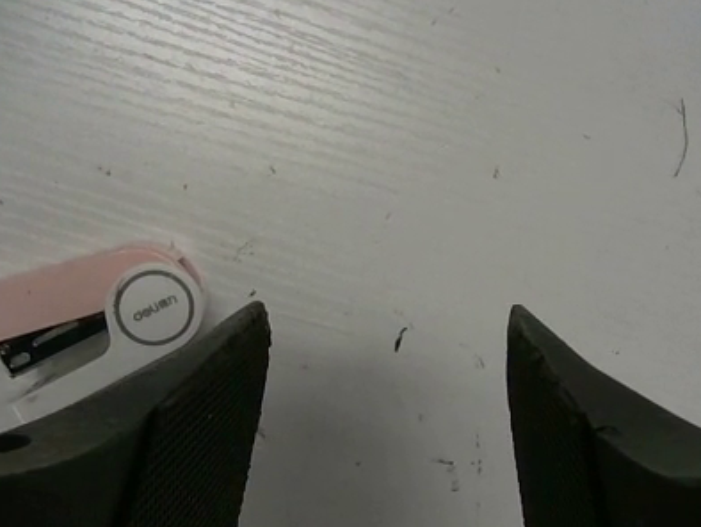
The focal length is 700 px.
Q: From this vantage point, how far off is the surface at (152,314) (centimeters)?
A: 19.6 centimeters
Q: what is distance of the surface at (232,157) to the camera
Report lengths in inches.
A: 8.7 inches
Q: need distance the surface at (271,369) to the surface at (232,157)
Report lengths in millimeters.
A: 69 millimeters
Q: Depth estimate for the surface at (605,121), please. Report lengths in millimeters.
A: 240 millimeters
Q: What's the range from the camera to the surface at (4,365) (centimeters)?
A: 19.8 centimeters
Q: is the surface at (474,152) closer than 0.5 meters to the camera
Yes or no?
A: yes
